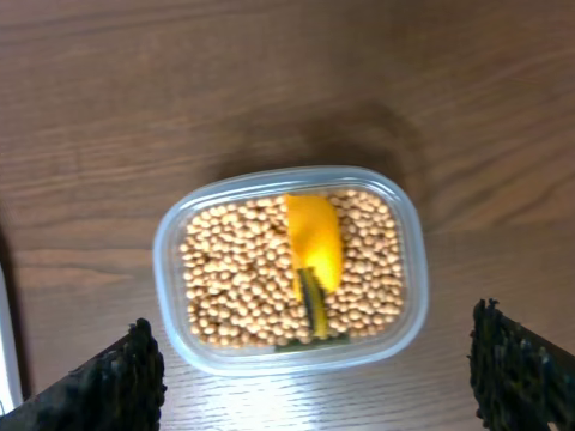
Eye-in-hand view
| point (407,137) depth (from camera) | 11.3 in |
| extra camera distance point (230,73) compared to point (302,353) | 2.3 in |
| point (230,73) to point (407,137) dist | 5.6 in |
| camera depth of point (342,378) | 11.9 in |
| point (314,376) z distance from camera | 12.0 in |
